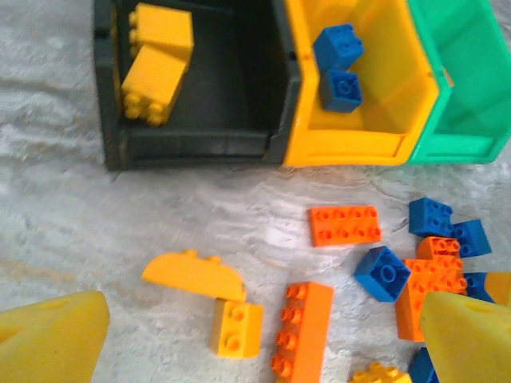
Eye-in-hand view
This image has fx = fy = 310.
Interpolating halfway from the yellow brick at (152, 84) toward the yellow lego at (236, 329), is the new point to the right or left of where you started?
Right.
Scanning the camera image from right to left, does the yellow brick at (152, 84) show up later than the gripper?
Yes.
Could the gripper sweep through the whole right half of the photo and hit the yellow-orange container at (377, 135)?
Yes.
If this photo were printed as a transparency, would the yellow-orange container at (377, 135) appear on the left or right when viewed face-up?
Right.
